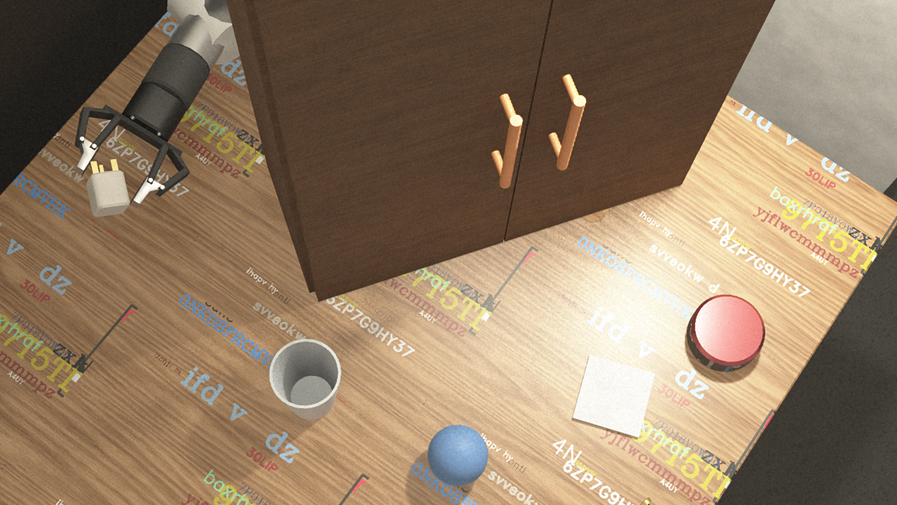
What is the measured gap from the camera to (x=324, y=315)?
1.546 metres

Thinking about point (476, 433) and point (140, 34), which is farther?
point (140, 34)

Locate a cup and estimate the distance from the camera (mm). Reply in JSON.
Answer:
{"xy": [306, 377], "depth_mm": 1516}

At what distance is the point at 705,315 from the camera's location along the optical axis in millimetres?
1523

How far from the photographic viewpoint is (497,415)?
1512mm

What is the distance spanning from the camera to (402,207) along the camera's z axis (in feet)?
4.457

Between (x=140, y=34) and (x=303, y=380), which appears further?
(x=140, y=34)

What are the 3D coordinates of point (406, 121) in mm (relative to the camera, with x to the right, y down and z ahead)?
(-37, -115, 1169)

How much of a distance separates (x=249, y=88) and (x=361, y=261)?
23.7cm

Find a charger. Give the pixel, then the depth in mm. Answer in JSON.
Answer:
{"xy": [107, 190], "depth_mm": 1459}

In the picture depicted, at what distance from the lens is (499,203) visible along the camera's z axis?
1.447 meters

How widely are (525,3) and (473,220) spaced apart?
1.505 feet

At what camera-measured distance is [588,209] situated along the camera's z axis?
1574 mm

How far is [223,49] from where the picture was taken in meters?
1.580

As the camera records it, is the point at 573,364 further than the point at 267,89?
Yes

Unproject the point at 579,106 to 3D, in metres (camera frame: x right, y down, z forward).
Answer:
(0.115, -0.129, 1.179)

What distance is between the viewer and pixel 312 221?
1.311 meters

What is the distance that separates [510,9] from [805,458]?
1366 mm

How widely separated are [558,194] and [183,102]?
0.441m
